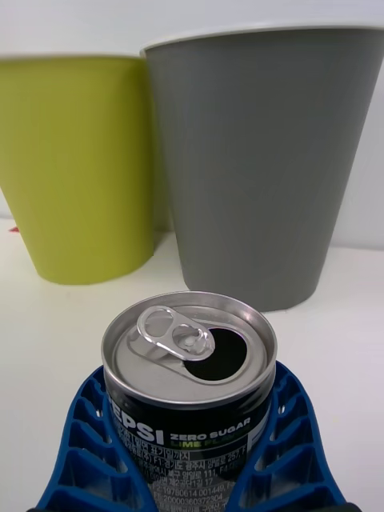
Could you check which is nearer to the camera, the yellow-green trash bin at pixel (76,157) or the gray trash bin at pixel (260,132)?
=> Looking at the yellow-green trash bin at pixel (76,157) and the gray trash bin at pixel (260,132), the camera sits closer to the gray trash bin.
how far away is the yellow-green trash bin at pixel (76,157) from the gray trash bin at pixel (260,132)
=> The distance from the gray trash bin at pixel (260,132) to the yellow-green trash bin at pixel (76,157) is 17.6 cm.
